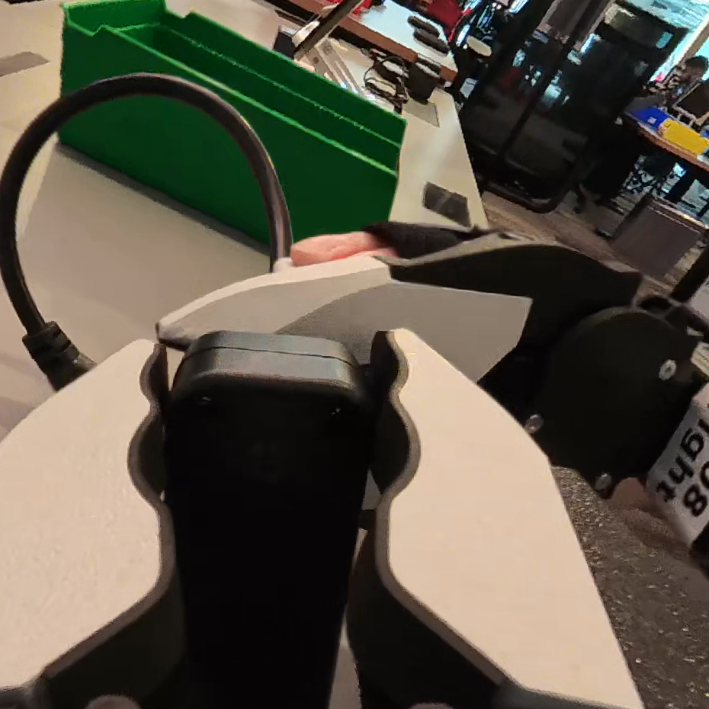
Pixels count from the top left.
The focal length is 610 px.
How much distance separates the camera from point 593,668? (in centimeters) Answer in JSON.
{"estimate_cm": 6.7}
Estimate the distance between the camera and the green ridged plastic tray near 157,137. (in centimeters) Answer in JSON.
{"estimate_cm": 48.1}
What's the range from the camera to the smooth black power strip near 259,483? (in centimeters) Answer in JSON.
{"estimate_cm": 11.8}
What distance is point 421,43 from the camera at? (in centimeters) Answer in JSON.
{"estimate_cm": 207.9}
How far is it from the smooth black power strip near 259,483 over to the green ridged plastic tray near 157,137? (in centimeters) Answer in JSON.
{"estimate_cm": 43.6}
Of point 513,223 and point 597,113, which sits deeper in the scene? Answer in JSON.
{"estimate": "point 513,223"}
